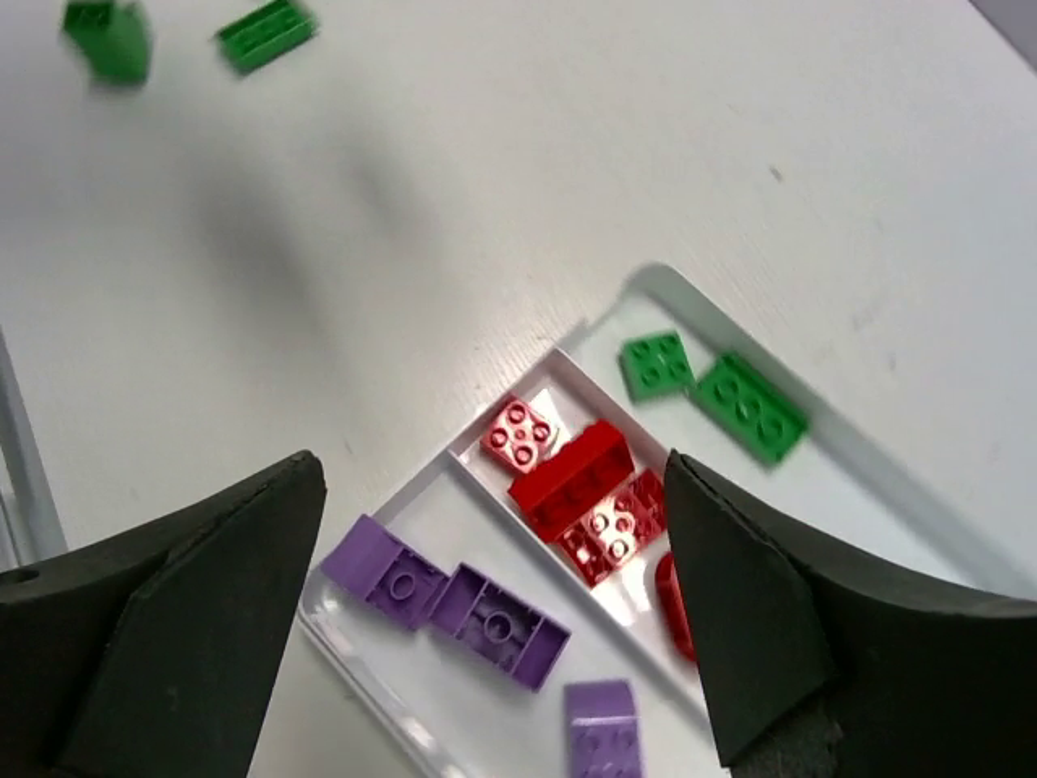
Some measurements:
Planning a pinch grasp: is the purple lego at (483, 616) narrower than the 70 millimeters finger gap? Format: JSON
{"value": true}

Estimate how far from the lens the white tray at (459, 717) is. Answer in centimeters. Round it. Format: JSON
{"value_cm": 31}

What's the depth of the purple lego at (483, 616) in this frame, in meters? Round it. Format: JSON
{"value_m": 0.29}

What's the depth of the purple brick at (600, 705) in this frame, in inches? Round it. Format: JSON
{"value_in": 12}

